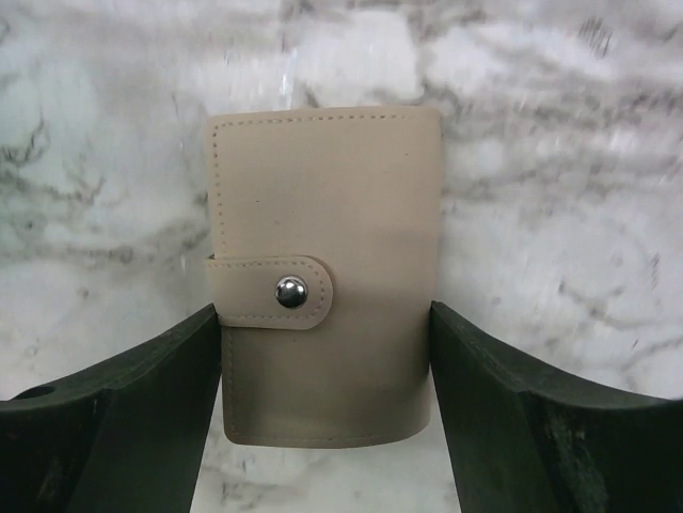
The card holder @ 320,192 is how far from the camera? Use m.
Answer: 0.126 meters from the camera.
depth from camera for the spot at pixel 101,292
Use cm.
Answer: It's about 17.8 centimeters away.
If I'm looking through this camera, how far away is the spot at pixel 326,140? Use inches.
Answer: Maybe 4.9 inches.
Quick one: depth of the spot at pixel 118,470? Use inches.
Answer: Looks like 3.0 inches.
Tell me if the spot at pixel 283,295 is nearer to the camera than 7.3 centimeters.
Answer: No.
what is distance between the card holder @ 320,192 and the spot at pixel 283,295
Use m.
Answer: Estimated: 0.033 meters.
